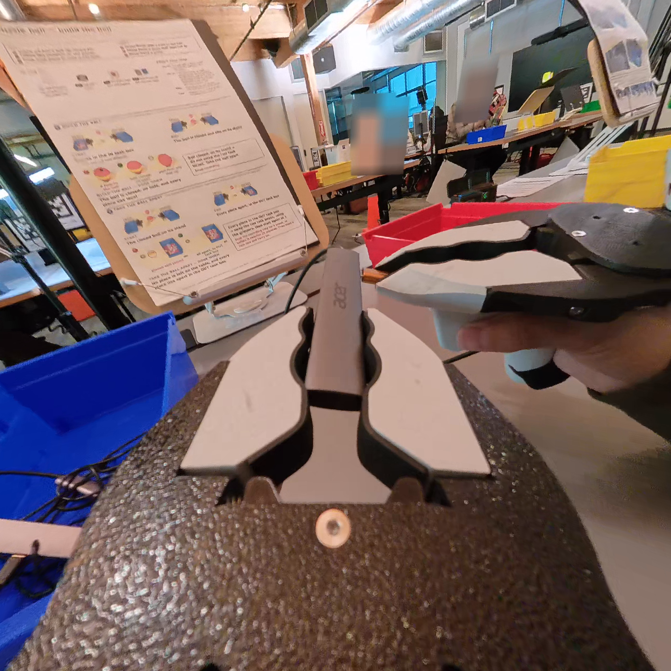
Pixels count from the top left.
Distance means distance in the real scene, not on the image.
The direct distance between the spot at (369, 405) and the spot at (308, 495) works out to two hundred one millimetres.
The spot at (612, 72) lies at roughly seven hundred seventy-seven millimetres from the camera.
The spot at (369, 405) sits seventy-eight millimetres from the camera.
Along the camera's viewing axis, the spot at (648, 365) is one hundred forty-one millimetres out.
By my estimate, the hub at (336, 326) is one hundred fifteen millimetres from the camera.
